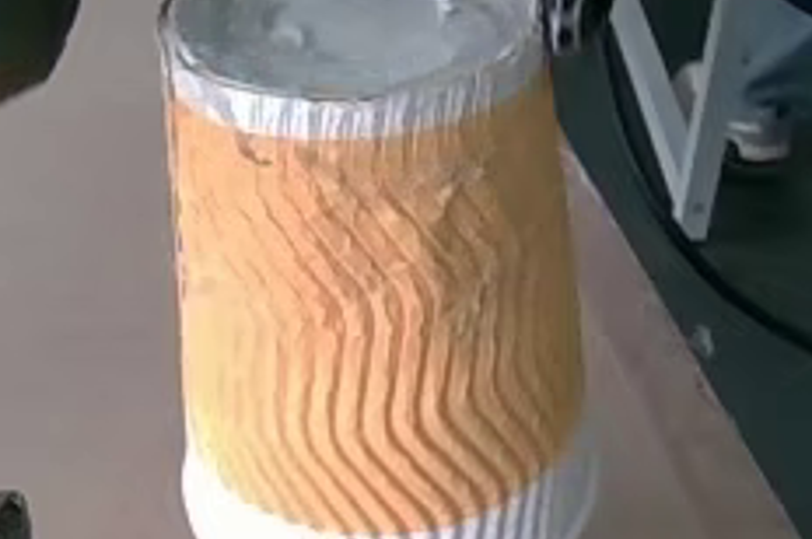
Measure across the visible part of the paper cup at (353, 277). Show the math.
Physical span ≈ 5.4 cm
Edges: (179, 287), (570, 266)
Apparent span = √((570 - 179)² + (287 - 266)²) = 392 px
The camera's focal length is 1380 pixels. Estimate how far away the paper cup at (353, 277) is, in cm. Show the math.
Distance from the camera = focal length · physical span / apparent span = 1380 · 5.4 / 392 = 19.0 cm
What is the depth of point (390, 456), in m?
0.185
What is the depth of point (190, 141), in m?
0.176
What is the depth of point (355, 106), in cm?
16.3
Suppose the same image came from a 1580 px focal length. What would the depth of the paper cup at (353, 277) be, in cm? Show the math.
Distance from the camera = focal length · physical span / apparent span = 1580 · 5.4 / 392 = 21.8 cm
